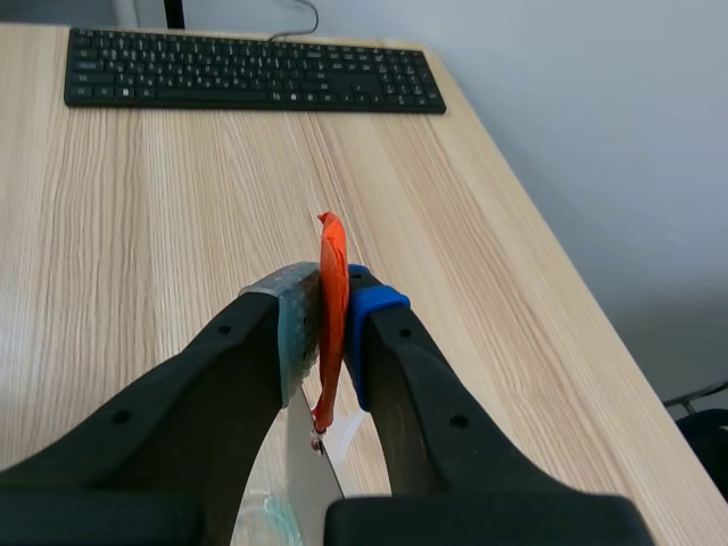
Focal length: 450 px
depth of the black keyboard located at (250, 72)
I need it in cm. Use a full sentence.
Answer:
From the lens, the black keyboard located at (250, 72) is about 50 centimetres away.
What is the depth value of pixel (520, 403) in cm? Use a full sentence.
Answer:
The camera is separated from pixel (520, 403) by 36 centimetres.
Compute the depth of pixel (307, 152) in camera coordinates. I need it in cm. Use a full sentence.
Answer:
The range from the camera to pixel (307, 152) is 47 centimetres.
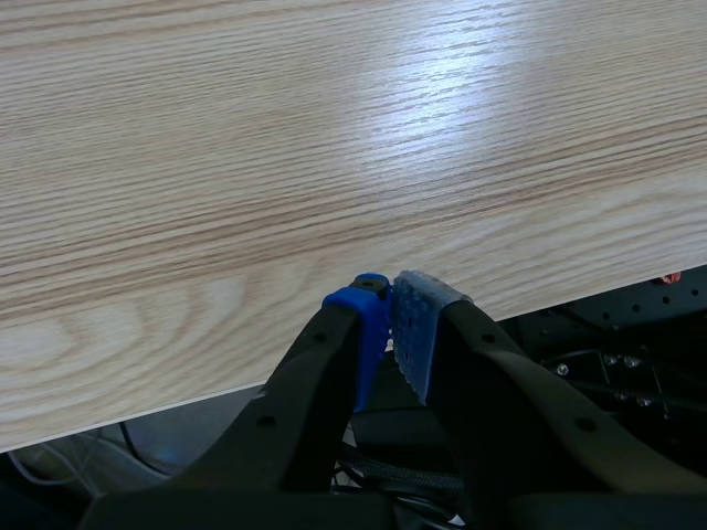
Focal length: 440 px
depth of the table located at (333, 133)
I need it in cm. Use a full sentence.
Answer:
From the lens, the table located at (333, 133) is about 15 centimetres away.
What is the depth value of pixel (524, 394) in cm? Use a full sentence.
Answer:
The camera is separated from pixel (524, 394) by 7 centimetres.
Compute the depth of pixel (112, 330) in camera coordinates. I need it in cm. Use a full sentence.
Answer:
The range from the camera to pixel (112, 330) is 13 centimetres.
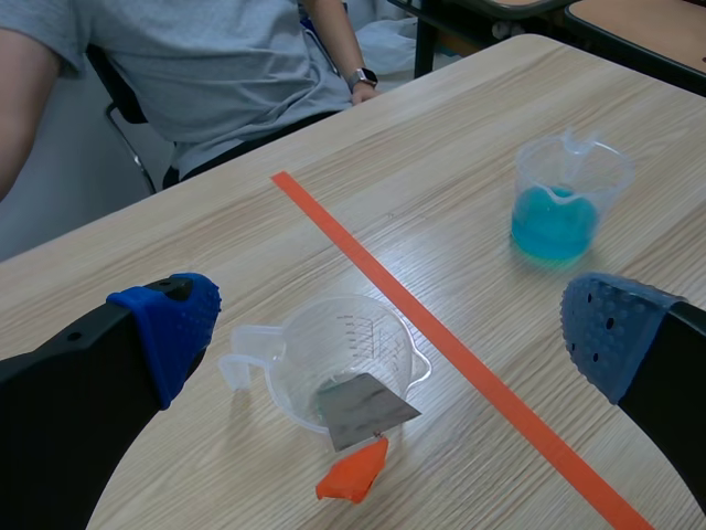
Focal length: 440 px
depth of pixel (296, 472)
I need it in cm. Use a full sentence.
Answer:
From the lens, pixel (296, 472) is about 31 centimetres away.
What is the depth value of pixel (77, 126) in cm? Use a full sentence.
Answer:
The camera is separated from pixel (77, 126) by 82 centimetres.
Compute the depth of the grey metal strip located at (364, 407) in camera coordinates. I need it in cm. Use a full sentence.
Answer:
The range from the camera to the grey metal strip located at (364, 407) is 25 centimetres.
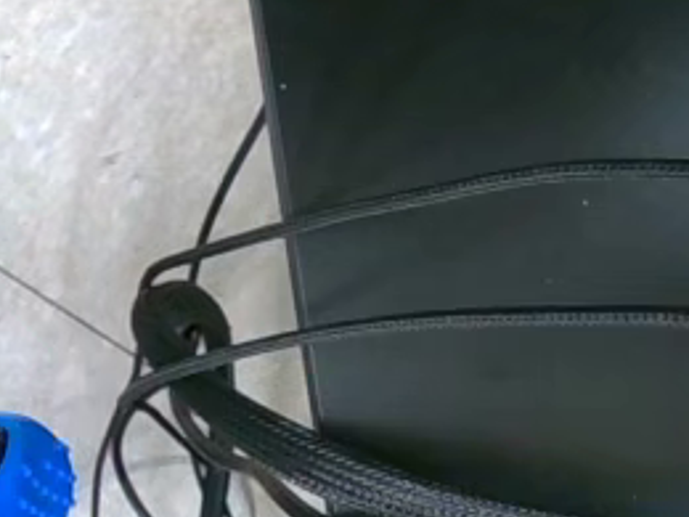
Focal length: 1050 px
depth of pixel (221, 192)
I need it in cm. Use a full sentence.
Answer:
From the lens, pixel (221, 192) is about 91 centimetres away.
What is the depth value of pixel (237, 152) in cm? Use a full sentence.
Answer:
The camera is separated from pixel (237, 152) by 92 centimetres.
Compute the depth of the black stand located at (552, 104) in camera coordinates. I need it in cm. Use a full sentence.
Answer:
The range from the camera to the black stand located at (552, 104) is 30 centimetres.
